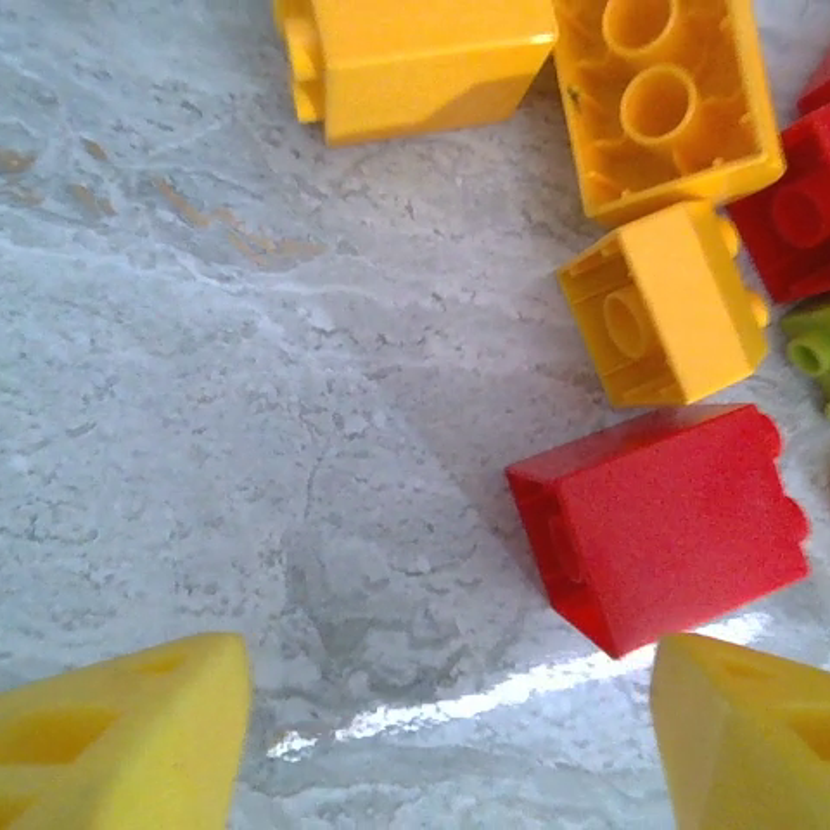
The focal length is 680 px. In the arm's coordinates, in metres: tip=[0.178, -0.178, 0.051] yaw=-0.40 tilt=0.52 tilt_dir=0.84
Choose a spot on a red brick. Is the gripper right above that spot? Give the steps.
Red brick: pixel (657, 528)
Where the gripper would land: (410, 601)
Gap right in the image ≈ 0.036 m
Gap up in the image ≈ 0.017 m
Image right, in the arm's axes = (cos(yaw), sin(yaw)) = (cos(-0.40), sin(-0.40)) = (0.921, -0.389)
Image up, in the arm's axes = (-sin(yaw), cos(yaw)) = (0.389, 0.921)
Move = gap right × image right + gap up × image up = 0.036 × (0.921, -0.389) + 0.017 × (0.389, 0.921) = (0.040, 0.002) m
Goal = tip + move = (0.178, -0.178) + (0.040, 0.002) = (0.218, -0.176) m
Length of the move = √(0.040² + 0.002²) = 0.040 m
Lined up (within 0.02 m)? 0.040 ≥ 0.02, so no
